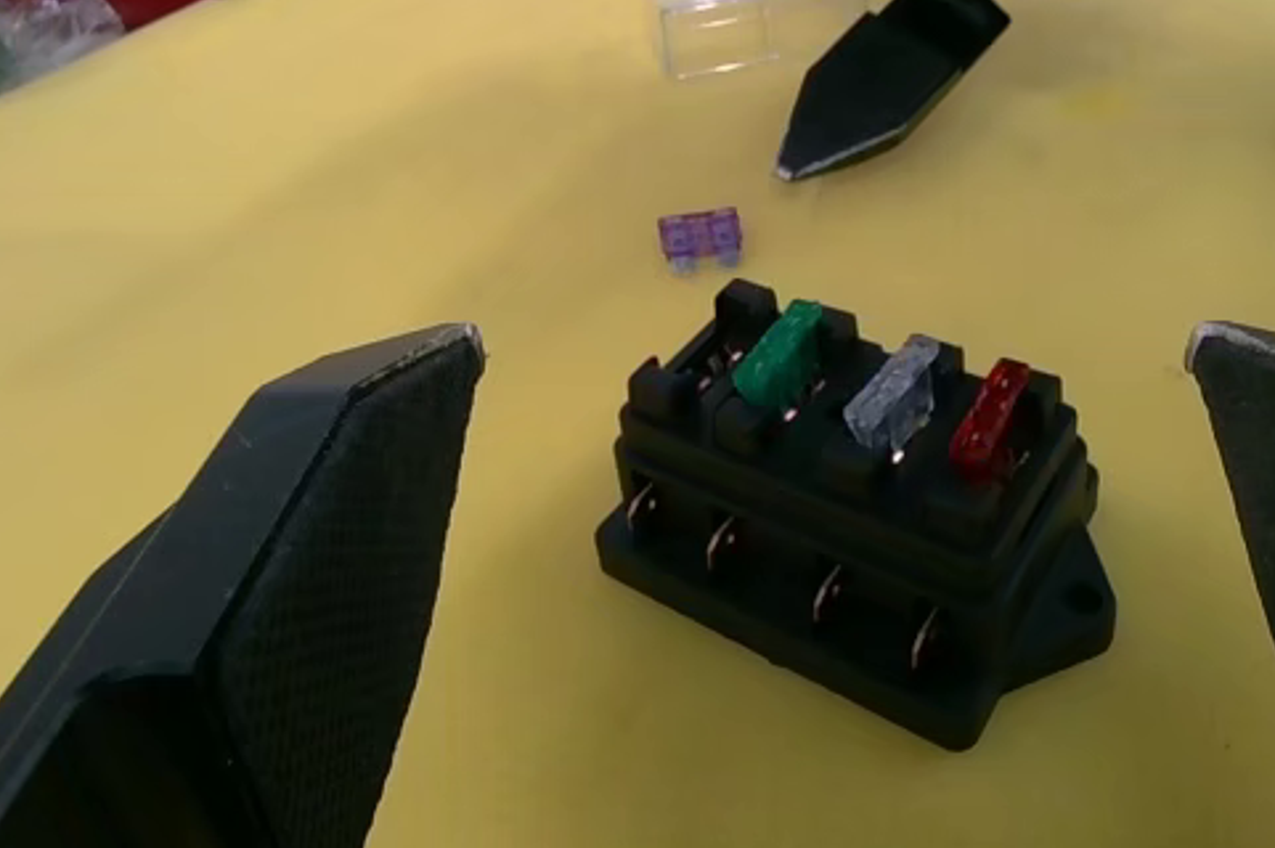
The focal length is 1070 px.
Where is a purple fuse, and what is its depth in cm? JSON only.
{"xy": [698, 234], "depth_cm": 24.0}
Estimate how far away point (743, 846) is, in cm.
12.8
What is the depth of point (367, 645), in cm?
7.4
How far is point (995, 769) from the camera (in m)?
0.133
